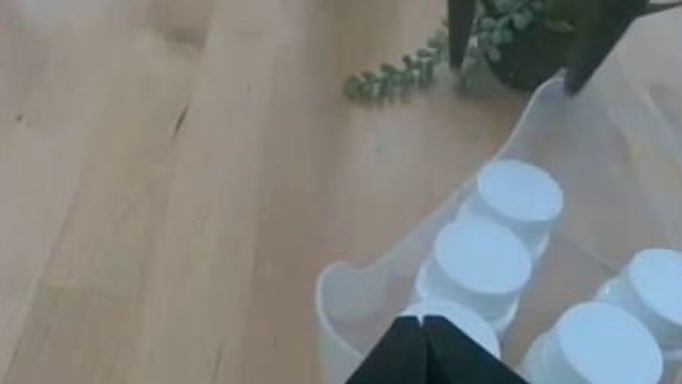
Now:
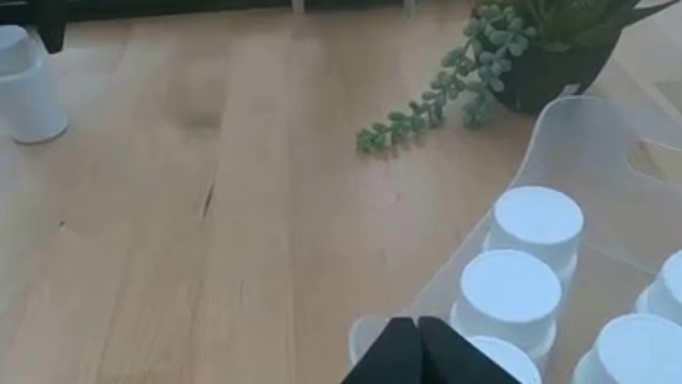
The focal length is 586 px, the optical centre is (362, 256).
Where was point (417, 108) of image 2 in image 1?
[410, 64]
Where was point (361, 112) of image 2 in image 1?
[352, 56]
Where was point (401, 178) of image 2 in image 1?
[383, 131]
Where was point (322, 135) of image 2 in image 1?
[308, 73]
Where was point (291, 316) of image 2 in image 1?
[252, 252]
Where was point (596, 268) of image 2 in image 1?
[560, 253]
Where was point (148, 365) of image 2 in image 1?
[96, 279]
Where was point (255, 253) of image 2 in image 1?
[224, 183]
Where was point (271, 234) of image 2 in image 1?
[243, 165]
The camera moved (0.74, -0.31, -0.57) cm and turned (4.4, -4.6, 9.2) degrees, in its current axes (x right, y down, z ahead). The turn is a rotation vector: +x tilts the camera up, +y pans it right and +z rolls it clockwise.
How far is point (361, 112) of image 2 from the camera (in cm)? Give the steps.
Match in image 1: (352, 56)
Lens distortion: small
With the camera's turn undone = (352, 56) rotated by (-4.4, 4.6, -9.2) degrees = (371, 105)
Parallax in x = 371 − 361 = 10 px
Pixels from centre = 371 − 362 = 9 px
Depth = (focal length × move right − pixels from centre × move ahead) / parallax = (586 × 0.74 − 9 × (-0.57)) / 10 = (433.64 − (-5.13)) / 10 = 438.77 / 10 = 43.9 cm
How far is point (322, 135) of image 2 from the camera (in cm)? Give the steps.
Match in image 1: (308, 73)
Lens distortion: small
With the camera's turn undone = (308, 73) rotated by (-4.4, 4.6, -9.2) degrees = (331, 129)
Parallax in x = 331 − 322 = 9 px, too small to triangulate
Estimated depth ≈ 41.1 cm
